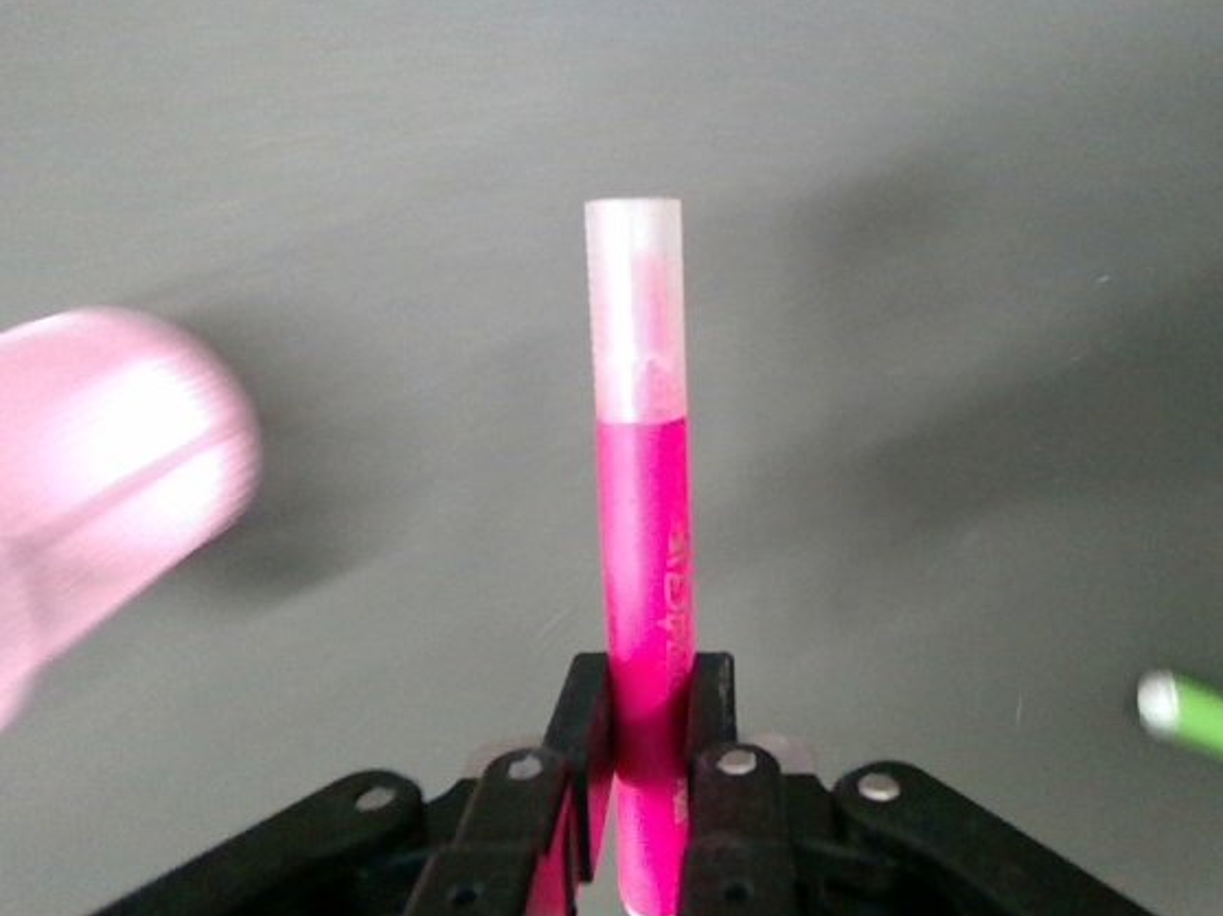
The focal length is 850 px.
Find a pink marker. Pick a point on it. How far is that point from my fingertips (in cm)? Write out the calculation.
Where the fingertips would meet: pixel (654, 740), depth ≈ 16.4 cm
Pink marker: pixel (645, 520), depth ≈ 13.5 cm
Forward = object depth - fingertip depth = 13.5 - 16.4 = -2.9 cm
Right of the fingertips ≈ 0.0 cm
Down from the fingertips ≈ -4.6 cm
Straight-line distance = √(forward² + right² + down²) = √((-2.9)² + 0.0² + (-4.6)²) = 5.4 cm
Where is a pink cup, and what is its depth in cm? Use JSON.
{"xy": [99, 476], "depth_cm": 20.8}
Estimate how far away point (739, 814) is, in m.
0.105
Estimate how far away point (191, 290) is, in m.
0.244
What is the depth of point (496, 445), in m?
0.258
